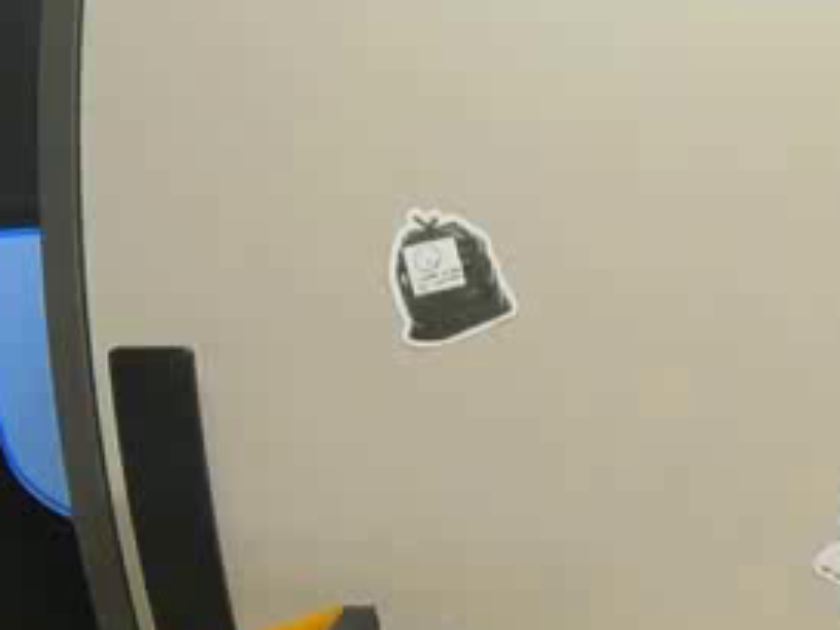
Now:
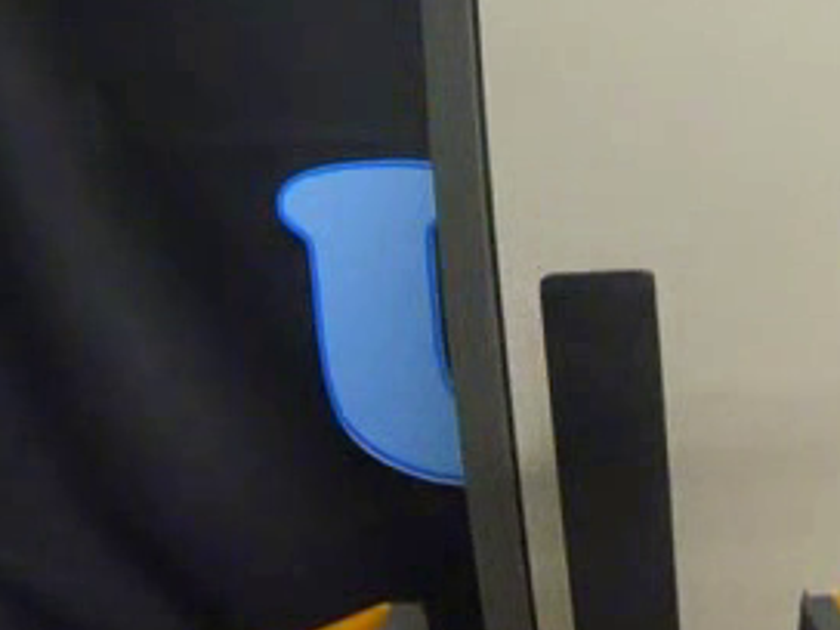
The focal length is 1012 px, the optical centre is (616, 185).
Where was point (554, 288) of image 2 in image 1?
[119, 360]
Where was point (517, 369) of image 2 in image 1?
[103, 428]
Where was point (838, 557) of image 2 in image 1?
[365, 586]
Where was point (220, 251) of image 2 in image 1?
out of view
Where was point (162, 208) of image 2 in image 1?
out of view
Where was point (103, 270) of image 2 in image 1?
out of view
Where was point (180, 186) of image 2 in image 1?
out of view
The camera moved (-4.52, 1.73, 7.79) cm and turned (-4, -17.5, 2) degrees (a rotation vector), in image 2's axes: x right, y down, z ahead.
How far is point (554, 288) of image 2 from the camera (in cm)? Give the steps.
Match in image 1: (119, 360)
Lens distortion: too large to triangulate
Estimated depth: about 28.7 cm
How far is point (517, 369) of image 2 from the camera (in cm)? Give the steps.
Match in image 1: (103, 428)
Lens distortion: too large to triangulate
Estimated depth: about 29.1 cm
